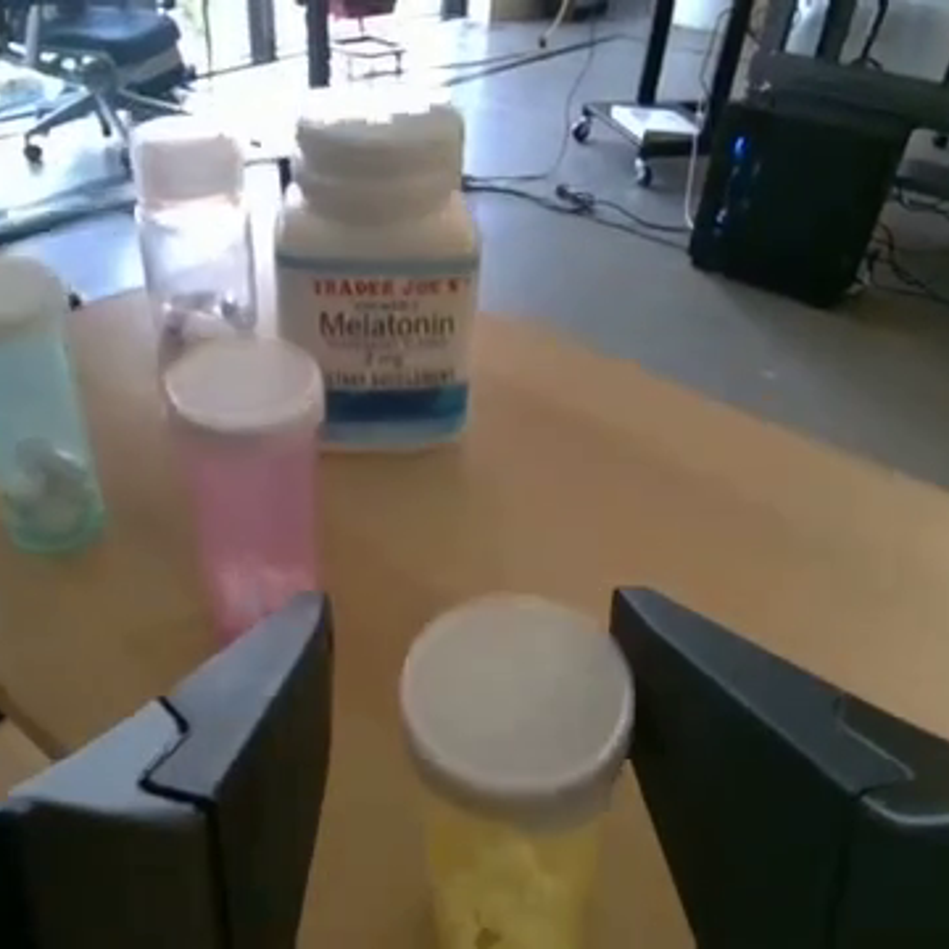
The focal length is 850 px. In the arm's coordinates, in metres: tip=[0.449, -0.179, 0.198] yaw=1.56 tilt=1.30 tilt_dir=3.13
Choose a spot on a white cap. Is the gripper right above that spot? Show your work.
White cap: pixel (512, 681)
Where the gripper would land: (464, 856)
Error right in the image ≈ 0.000 m
Error up in the image ≈ -0.019 m (measured in the arm's xy plane; from this camera angle, the point appears above the landing spot)
Image right, in the arm's axes = (cos(yaw), sin(yaw)) = (cos(1.56), sin(1.56)) = (0.011, 1.000)
Image up, in the arm's axes = (-sin(yaw), cos(yaw)) = (-1.000, 0.011)
Move = error right * image right + error up * image up = 0.000 * (0.011, 1.000) + (-0.019) * (-1.000, 0.011) = (0.019, 0.000) m
Target = tip + move = (0.449, -0.179) + (0.019, 0.000) = (0.468, -0.179) m
Distance to move = sqrt(0.019^2 + 0.000^2) = 0.019 m
Lined up (within 0.02 m)? 0.019 < 0.02, so yes
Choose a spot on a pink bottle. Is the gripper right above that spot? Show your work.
Pink bottle: pixel (243, 383)
Where the gripper would land: (464, 856)
Error right in the image ≈ -0.037 m
Error up in the image ≈ 0.044 m
Image right, in the arm's axes = (cos(yaw), sin(yaw)) = (cos(1.56), sin(1.56)) = (0.011, 1.000)
Image up, in the arm's axes = (-sin(yaw), cos(yaw)) = (-1.000, 0.011)
Move = error right * image right + error up * image up = -0.037 * (0.011, 1.000) + 0.044 * (-1.000, 0.011) = (-0.044, -0.037) m
Target = tip + move = (0.449, -0.179) + (-0.044, -0.037) = (0.405, -0.216) m
Distance to move = sqrt((-0.044)^2 + (-0.037)^2) = 0.057 m
Lined up (within 0.02 m)? 0.057 >= 0.02, so no
